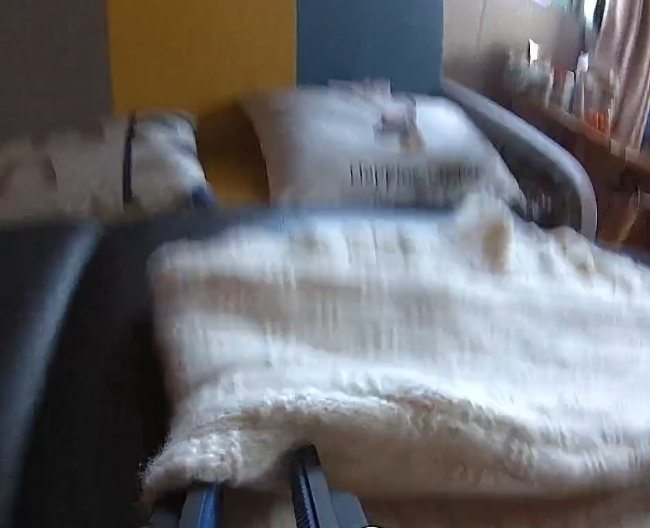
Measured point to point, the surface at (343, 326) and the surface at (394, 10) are 95 cm apart.
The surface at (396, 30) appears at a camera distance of 87 cm.
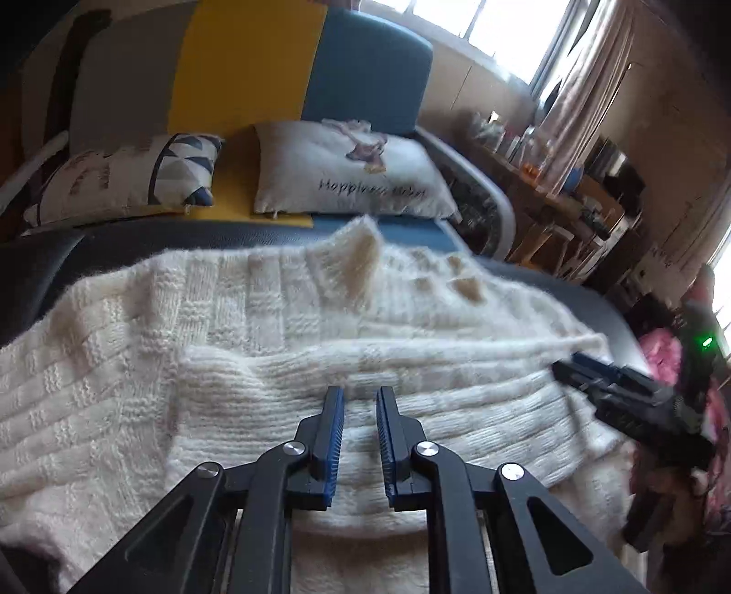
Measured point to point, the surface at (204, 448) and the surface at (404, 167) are 71 cm apart.
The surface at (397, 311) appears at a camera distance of 17 cm.
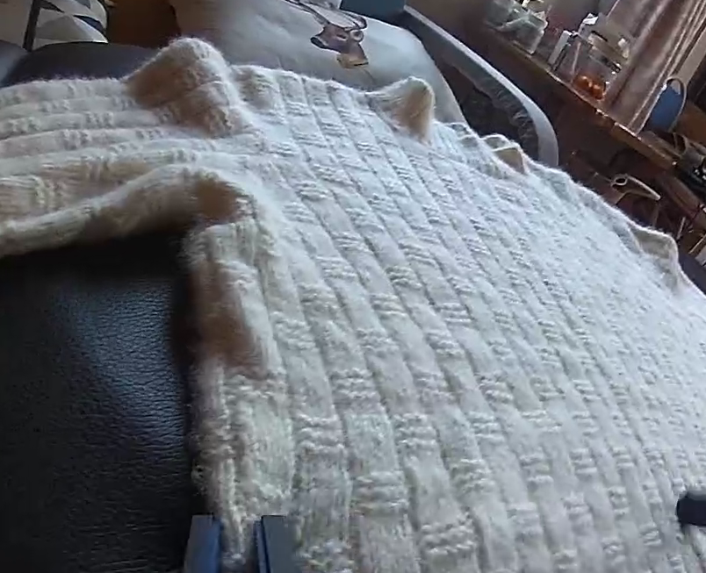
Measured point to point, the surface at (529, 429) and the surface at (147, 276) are 15 cm apart.
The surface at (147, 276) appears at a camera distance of 16 cm.
